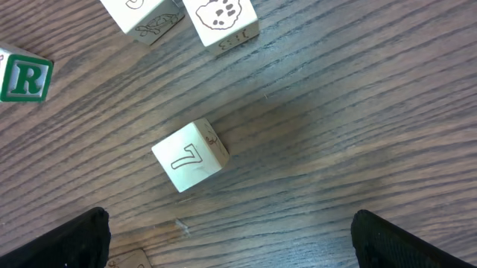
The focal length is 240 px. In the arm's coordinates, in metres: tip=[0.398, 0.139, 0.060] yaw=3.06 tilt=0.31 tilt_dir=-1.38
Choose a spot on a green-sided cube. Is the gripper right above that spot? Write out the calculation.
Green-sided cube: pixel (25, 69)
Spot straight below the gripper: (245, 173)
Offset right in the picture ≈ -0.136 m
Offset up in the picture ≈ 0.065 m
Picture right, in the arm's axes = (cos(yaw), sin(yaw)) = (cos(3.06), sin(3.06)) = (-0.997, 0.082)
Picture up, in the arm's axes = (-sin(yaw), cos(yaw)) = (-0.082, -0.997)
Move = offset right × picture right + offset up × picture up = -0.136 × (-0.997, 0.082) + 0.065 × (-0.082, -0.997) = (0.130, -0.076) m
Goal = tip + move = (0.398, 0.139) + (0.130, -0.076) = (0.528, 0.063) m
Distance to move = √(0.130² + (-0.076)²) = 0.151 m
Lined up (within 0.02 m)? 0.151 ≥ 0.02, so no
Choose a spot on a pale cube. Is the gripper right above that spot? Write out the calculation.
Pale cube: pixel (144, 18)
Spot straight below the gripper: (245, 173)
Offset right in the picture ≈ -0.051 m
Offset up in the picture ≈ 0.089 m
Picture right, in the arm's axes = (cos(yaw), sin(yaw)) = (cos(3.06), sin(3.06)) = (-0.997, 0.082)
Picture up, in the arm's axes = (-sin(yaw), cos(yaw)) = (-0.082, -0.997)
Move = offset right × picture right + offset up × picture up = -0.051 × (-0.997, 0.082) + 0.089 × (-0.082, -0.997) = (0.044, -0.093) m
Goal = tip + move = (0.398, 0.139) + (0.044, -0.093) = (0.442, 0.046) m
Distance to move = √(0.044² + (-0.093)²) = 0.103 m
Lined up (within 0.02 m)? 0.103 ≥ 0.02, so no
